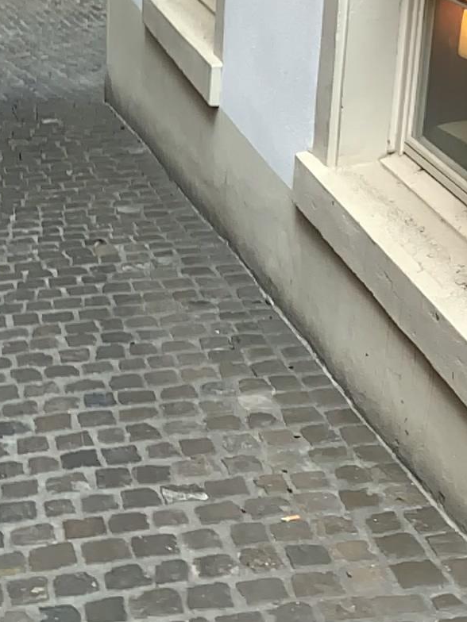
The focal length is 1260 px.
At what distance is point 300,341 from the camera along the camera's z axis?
12.3 feet

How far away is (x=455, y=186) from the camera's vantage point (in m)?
3.29

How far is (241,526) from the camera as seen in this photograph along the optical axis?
9.26 ft

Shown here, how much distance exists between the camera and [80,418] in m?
3.30

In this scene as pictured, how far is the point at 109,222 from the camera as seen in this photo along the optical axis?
4737 mm

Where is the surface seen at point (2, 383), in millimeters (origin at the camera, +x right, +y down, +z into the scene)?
(-632, 197, 3490)

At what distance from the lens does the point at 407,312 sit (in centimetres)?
304

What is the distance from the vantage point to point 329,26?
3396mm

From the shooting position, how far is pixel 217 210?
468cm

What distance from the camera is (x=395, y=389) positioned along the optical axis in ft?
10.2
